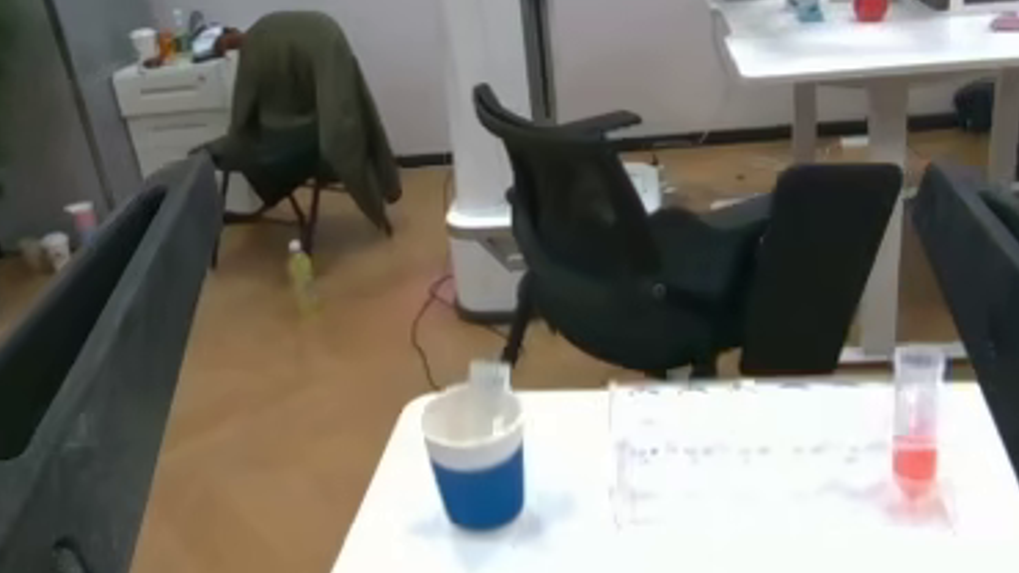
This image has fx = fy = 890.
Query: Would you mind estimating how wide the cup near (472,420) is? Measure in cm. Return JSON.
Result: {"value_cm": 6.3}
